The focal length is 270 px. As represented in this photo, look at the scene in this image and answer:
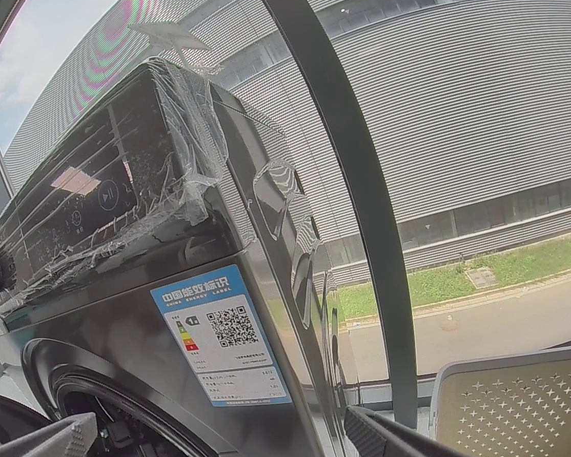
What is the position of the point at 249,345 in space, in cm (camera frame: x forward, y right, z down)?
(15.8, -2.1, 7.4)

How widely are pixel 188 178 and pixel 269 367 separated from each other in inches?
5.03

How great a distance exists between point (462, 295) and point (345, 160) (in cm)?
53.3

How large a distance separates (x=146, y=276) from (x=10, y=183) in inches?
60.52

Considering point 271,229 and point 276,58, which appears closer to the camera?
point 271,229

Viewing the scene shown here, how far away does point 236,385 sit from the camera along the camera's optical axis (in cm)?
16.9

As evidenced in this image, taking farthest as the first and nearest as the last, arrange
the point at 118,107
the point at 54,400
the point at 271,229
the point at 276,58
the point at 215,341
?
the point at 276,58, the point at 54,400, the point at 271,229, the point at 215,341, the point at 118,107

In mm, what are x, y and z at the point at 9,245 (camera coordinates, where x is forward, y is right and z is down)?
(177, -269, 4)

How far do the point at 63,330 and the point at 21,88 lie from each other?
1388mm

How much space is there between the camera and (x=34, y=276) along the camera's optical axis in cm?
16.8

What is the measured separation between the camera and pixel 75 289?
16.8 centimetres

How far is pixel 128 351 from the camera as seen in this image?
18.1 cm

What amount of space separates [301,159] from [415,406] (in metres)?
0.694

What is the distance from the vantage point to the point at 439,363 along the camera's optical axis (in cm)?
71.2

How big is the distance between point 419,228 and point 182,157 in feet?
2.214

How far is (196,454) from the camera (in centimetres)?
21.8

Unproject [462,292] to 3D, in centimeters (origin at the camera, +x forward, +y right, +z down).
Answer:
(70.2, 51.0, 15.6)

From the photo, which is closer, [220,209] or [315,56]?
[220,209]

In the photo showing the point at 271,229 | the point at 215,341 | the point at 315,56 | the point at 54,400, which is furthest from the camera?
the point at 315,56

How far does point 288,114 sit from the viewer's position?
0.653m

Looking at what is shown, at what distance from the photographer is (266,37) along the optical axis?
613 mm

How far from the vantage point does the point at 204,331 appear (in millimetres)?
161
